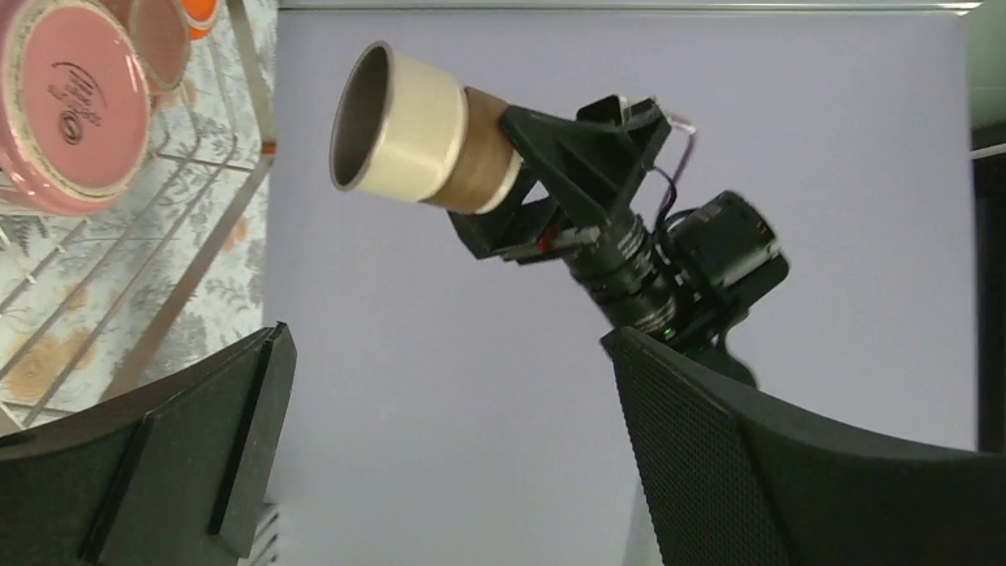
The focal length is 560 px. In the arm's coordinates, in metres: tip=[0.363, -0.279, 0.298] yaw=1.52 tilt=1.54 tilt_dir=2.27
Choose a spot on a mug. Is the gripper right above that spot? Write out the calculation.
Mug: at (25, 99)
Going straight down, the gripper lands: left of the image
Error right in the image ≈ 0.032 m
Error up in the image ≈ 0.066 m
Image right, in the arm's axes = (cos(yaw), sin(yaw)) = (cos(1.52), sin(1.52)) = (0.051, 0.999)
Image up, in the arm's axes = (-sin(yaw), cos(yaw)) = (-0.999, 0.051)
Move = error right × image right + error up × image up = 0.032 × (0.051, 0.999) + 0.066 × (-0.999, 0.051) = (-0.064, 0.035) m
Target = tip + move = (0.363, -0.279) + (-0.064, 0.035) = (0.299, -0.244) m
Distance to move = √((-0.064)² + 0.035²) = 0.073 m
Lined up (within 0.02 m)? 0.073 ≥ 0.02, so no
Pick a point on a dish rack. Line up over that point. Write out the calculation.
Dish rack: at (64, 308)
Going straight down, the gripper lands: left of the image
Error right in the image ≈ 0.223 m
Error up in the image ≈ -0.046 m
Image right, in the arm's axes = (cos(yaw), sin(yaw)) = (cos(1.52), sin(1.52)) = (0.051, 0.999)
Image up, in the arm's axes = (-sin(yaw), cos(yaw)) = (-0.999, 0.051)
Move = error right × image right + error up × image up = 0.223 × (0.051, 0.999) + (-0.046) × (-0.999, 0.051) = (0.057, 0.220) m
Target = tip + move = (0.363, -0.279) + (0.057, 0.220) = (0.420, -0.059) m
Distance to move = √(0.057² + 0.220²) = 0.227 m
Lined up before the move (within 0.02 m)? 0.227 ≥ 0.02, so no
